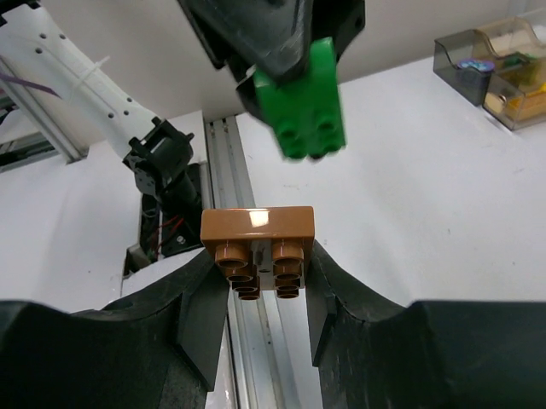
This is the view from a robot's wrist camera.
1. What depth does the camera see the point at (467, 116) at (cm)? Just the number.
57.3
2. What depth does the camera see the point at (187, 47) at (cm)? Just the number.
65.9
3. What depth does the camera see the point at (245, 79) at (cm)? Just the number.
19.8
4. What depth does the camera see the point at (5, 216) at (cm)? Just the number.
65.6
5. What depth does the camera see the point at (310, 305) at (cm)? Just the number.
11.0
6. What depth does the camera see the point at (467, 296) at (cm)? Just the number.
37.0
